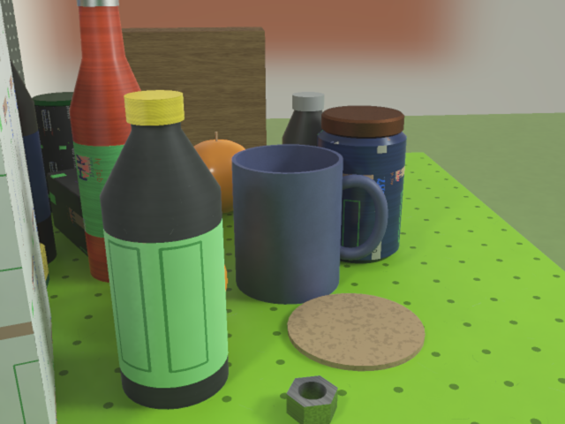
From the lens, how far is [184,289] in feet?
1.032

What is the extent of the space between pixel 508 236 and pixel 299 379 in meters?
0.322

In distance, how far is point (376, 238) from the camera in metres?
0.468

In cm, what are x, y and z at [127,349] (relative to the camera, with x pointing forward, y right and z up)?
(33.2, -8.7, -7.7)

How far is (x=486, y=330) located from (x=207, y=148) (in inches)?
12.82

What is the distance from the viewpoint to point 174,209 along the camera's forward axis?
298 mm

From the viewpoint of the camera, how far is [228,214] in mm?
634

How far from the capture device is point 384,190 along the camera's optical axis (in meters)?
0.491

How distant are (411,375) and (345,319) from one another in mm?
70

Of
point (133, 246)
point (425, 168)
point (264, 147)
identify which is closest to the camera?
point (133, 246)

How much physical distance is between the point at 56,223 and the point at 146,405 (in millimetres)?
312

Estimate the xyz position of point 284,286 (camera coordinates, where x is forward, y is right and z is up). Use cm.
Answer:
(44.5, 0.2, -5.6)

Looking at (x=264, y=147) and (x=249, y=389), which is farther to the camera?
(x=264, y=147)

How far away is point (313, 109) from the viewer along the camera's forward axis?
54.1 cm

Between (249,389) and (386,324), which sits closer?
(249,389)

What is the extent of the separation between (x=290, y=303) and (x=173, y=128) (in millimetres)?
193

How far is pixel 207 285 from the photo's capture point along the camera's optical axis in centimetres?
32.4

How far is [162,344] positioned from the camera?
322 millimetres

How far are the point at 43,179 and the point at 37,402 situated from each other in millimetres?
281

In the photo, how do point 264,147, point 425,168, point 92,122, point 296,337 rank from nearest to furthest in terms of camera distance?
point 296,337 < point 92,122 < point 264,147 < point 425,168

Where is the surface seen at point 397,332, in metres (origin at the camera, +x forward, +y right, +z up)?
(0.406, 0.079, -0.083)

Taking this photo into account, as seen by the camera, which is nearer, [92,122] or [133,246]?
[133,246]

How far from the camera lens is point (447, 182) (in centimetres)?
73.6
